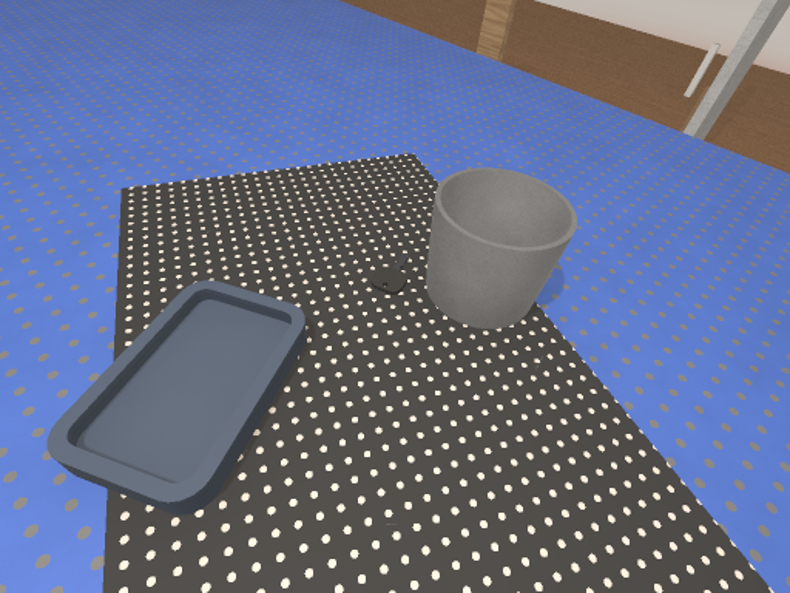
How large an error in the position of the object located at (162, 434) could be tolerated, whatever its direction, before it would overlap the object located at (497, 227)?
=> 0.09 m
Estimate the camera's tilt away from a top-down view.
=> 44 degrees
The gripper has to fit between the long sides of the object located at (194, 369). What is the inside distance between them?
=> 0.07 m
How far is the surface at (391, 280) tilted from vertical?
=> 89 degrees
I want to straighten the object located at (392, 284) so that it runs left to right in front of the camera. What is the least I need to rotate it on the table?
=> 65 degrees
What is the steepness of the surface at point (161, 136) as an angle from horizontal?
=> 0 degrees
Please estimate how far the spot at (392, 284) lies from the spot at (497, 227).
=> 0.09 m
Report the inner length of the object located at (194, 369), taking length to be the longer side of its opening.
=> 0.11 m
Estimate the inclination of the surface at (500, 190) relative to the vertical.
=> 3 degrees
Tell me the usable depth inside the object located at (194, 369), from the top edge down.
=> 0.01 m
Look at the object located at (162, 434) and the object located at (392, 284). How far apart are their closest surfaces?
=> 0.06 m
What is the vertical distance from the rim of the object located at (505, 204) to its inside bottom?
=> 0.07 m
